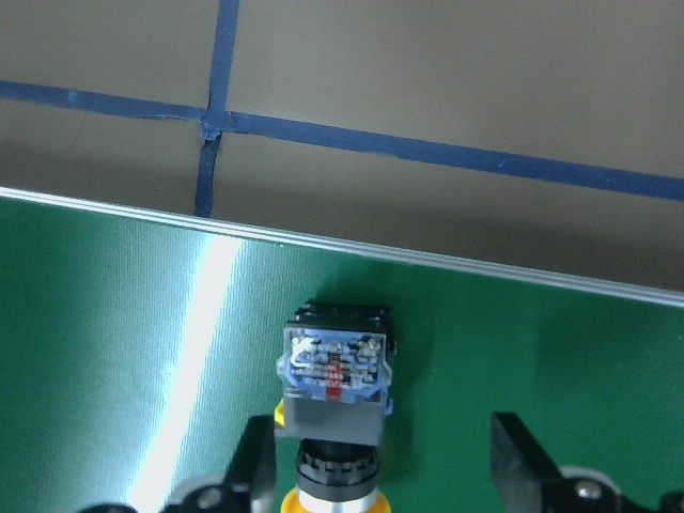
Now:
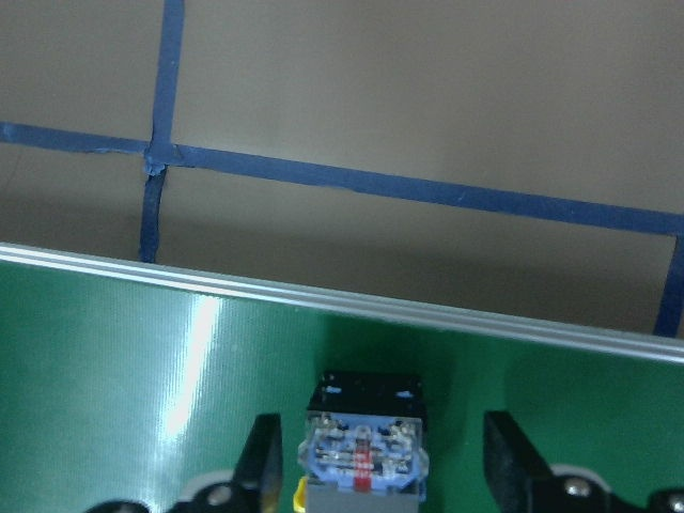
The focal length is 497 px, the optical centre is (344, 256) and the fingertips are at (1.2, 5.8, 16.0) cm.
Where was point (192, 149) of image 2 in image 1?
[246, 115]
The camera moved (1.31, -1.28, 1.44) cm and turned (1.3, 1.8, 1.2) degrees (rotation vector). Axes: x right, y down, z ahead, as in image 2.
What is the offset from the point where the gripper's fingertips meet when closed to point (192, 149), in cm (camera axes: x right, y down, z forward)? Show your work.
Match in image 1: (246, 115)
Lens distortion: small
Without the rotation = (246, 115) rotated by (-1.3, -1.8, -1.2) degrees = (228, 128)
Parallax in x = 228 - 192 = 36 px
Pixels from centre = 228 - 344 = -116 px
Depth = (focal length * move right - pixels from centre * move ahead) / parallax = (497 * 1.31 - (-116) * 1.44) / 36 = (651.07 - (-167.04)) / 36 = 818.11 / 36 = 22.7 cm
Right of the camera = (x - centre x) * depth / focal length = (192 - 344) * 22.7 / 497 = -6.9 cm
Down from the camera = (y - centre y) * depth / focal length = (149 - 256) * 22.7 / 497 = -4.9 cm
Offset = (right, down, depth) - fingertips = (-6.9, -4.9, 22.7) - (1.2, 5.8, 16.0) = (-8.1, -10.7, 6.7) cm
Between the fingers? no
